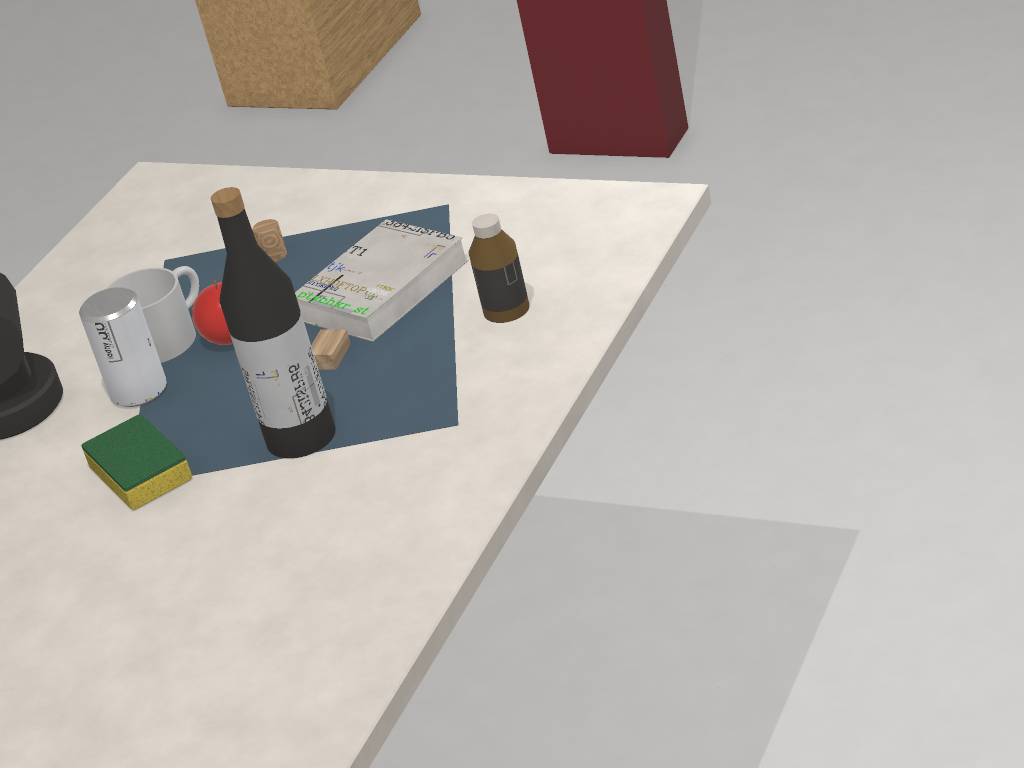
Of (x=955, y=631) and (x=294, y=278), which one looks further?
(x=955, y=631)

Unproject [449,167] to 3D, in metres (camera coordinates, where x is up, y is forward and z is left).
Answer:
(0.450, 4.582, 0.130)

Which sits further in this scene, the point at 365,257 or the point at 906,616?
the point at 906,616

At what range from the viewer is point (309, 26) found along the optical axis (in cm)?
478.9

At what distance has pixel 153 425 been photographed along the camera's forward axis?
2422 mm

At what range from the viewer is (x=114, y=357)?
2.418m

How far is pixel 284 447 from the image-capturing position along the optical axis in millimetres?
2311

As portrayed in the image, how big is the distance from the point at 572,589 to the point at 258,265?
1313 mm

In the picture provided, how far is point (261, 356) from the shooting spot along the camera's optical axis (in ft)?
7.360

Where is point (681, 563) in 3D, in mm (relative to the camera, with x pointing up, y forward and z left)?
(-277, 3396, -261)

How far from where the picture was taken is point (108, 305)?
7.905 feet

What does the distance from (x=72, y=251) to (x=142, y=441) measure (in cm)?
52.7

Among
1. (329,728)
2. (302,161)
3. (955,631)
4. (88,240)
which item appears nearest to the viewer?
(329,728)

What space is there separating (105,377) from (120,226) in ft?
1.384

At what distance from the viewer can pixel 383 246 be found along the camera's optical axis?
257.6 centimetres

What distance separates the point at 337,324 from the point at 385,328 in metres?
0.057

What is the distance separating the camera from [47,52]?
548.0 centimetres
